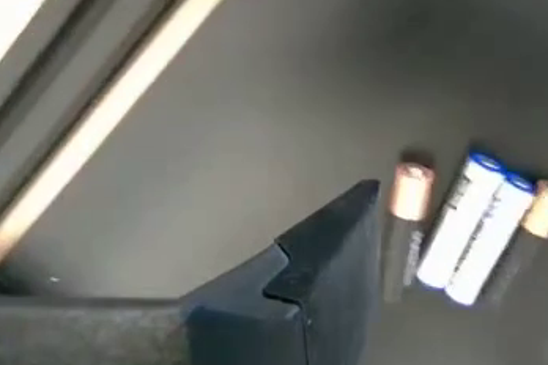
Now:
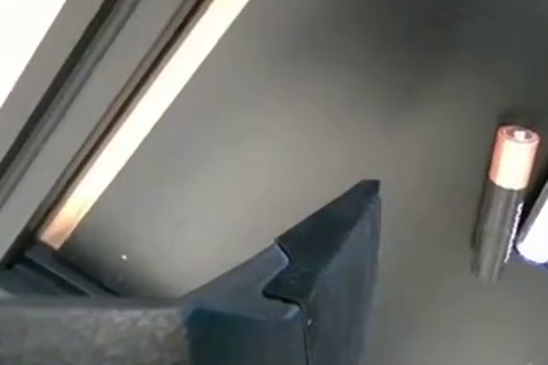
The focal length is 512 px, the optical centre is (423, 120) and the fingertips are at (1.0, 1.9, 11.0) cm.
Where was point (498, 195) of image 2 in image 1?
[398, 225]
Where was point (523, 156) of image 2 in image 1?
[420, 191]
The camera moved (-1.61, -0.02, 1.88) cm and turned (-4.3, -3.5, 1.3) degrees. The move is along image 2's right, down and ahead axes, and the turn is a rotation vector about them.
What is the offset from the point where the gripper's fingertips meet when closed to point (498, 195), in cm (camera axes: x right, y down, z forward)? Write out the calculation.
Same point in image 1: (398, 225)
Lens distortion: small
Corrected for the turn = (398, 225) rotated by (4.3, 3.5, -1.3) degrees = (431, 186)
Parallax in x = 431 − 498 = -67 px
Pixels from centre = 431 − 423 = 8 px
Depth = (focal length × move right − pixels from centre × move ahead) / parallax = (512 × (-1.61) − 8 × 1.88) / (-67) = (-824.32 − 15.04) / (-67) = -839.36 / (-67) = 12.5 cm
Right of the camera = (x − centre x) × depth / focal length = (498 − 423) × 12.5 / 512 = 1.8 cm
Down from the camera = (y − centre y) × depth / focal length = (195 − 120) × 12.5 / 512 = 1.8 cm
From the fingertips = (right, down, depth) − fingertips = (1.8, 1.8, 12.5) − (1.0, 1.9, 11.0) = (0.8, -0.1, 1.5) cm
If I closed now, would that point be between the fingertips? maybe
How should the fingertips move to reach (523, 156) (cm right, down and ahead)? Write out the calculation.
Same point in image 1: (420, 191)
Lens distortion: small
Corrected for the turn = (420, 191) rotated by (4.3, 3.5, -1.3) degrees = (452, 152)
Parallax in x = 452 − 523 = -71 px
Pixels from centre = 452 − 423 = 29 px
Depth = (focal length × move right − pixels from centre × move ahead) / parallax = (512 × (-1.61) − 29 × 1.88) / (-71) = (-824.32 − 54.52) / (-71) = -878.84 / (-71) = 12.4 cm
Right of the camera = (x − centre x) × depth / focal length = (523 − 423) × 12.4 / 512 = 2.4 cm
Down from the camera = (y − centre y) × depth / focal length = (156 − 120) × 12.4 / 512 = 0.9 cm
From the fingertips = (right, down, depth) − fingertips = (2.4, 0.9, 12.4) − (1.0, 1.9, 11.0) = (1.4, -1.0, 1.4) cm
If I closed now, would that point be between the fingertips? no
